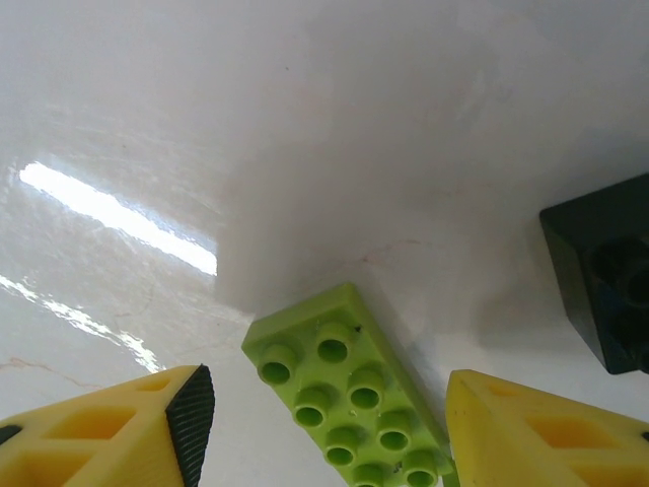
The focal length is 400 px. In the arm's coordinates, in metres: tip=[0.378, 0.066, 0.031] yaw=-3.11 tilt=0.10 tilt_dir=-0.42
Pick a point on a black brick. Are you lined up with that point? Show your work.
Black brick: pixel (603, 294)
Going straight down, the gripper lands at: (329, 373)
Gap right in the image ≈ 0.051 m
Gap up in the image ≈ 0.031 m
Image right, in the arm's axes = (cos(yaw), sin(yaw)) = (cos(-3.11), sin(-3.11)) = (-1.000, -0.032)
Image up, in the arm's axes = (-sin(yaw), cos(yaw)) = (0.032, -1.000)
Move = gap right × image right + gap up × image up = 0.051 × (-1.000, -0.032) + 0.031 × (0.032, -1.000) = (-0.050, -0.033) m
New position = tip + move = (0.378, 0.066) + (-0.050, -0.033) = (0.328, 0.033) m
Distance to move = √((-0.050)² + (-0.033)²) = 0.060 m
Lined up (within 0.02 m)? 0.060 ≥ 0.02, so no
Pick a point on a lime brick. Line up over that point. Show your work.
Lime brick: pixel (350, 406)
Going straight down, the gripper lands at: (329, 373)
Gap right in the image ≈ 0.006 m
Gap up in the image ≈ -0.011 m
Image right, in the arm's axes = (cos(yaw), sin(yaw)) = (cos(-3.11), sin(-3.11)) = (-1.000, -0.032)
Image up, in the arm's axes = (-sin(yaw), cos(yaw)) = (0.032, -1.000)
Move = gap right × image right + gap up × image up = 0.006 × (-1.000, -0.032) + (-0.011) × (0.032, -1.000) = (-0.006, 0.011) m
New position = tip + move = (0.378, 0.066) + (-0.006, 0.011) = (0.372, 0.077) m
Distance to move = √((-0.006)² + 0.011²) = 0.013 m
Lined up already (within 0.02 m)? 0.013 < 0.02, so yes
